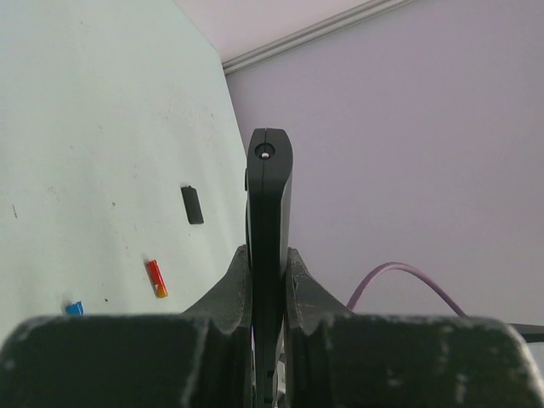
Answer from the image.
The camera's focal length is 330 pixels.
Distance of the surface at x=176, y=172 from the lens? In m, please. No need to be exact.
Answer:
0.49
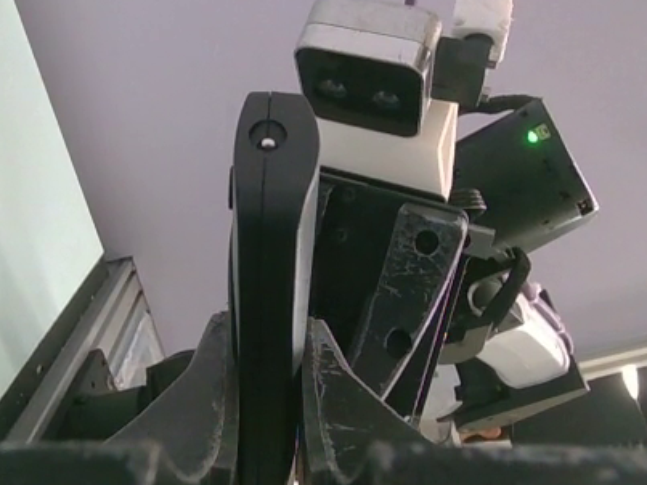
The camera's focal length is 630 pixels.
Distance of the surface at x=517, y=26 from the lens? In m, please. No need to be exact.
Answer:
0.72
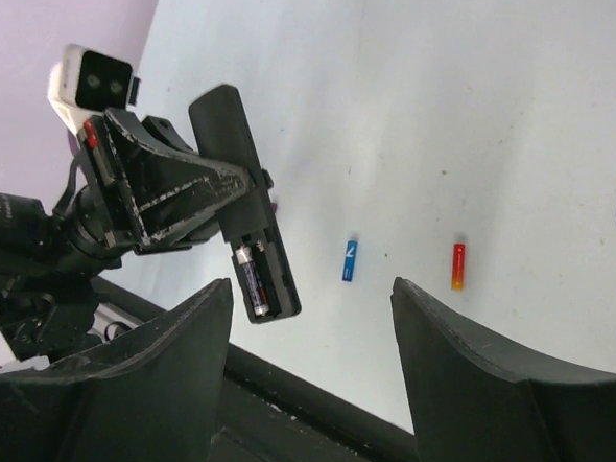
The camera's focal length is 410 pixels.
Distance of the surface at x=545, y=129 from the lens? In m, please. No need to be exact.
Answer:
0.36
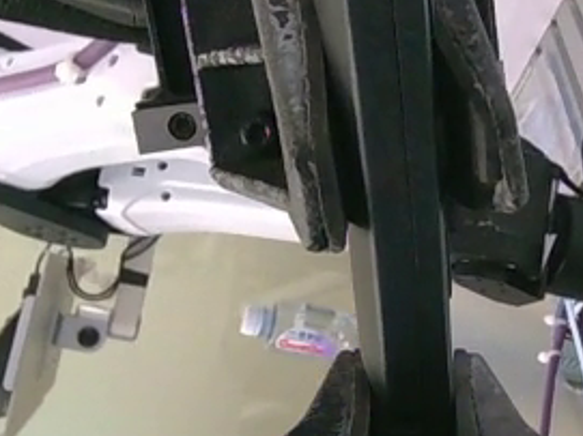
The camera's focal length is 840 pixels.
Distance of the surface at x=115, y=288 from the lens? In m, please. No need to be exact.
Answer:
0.94
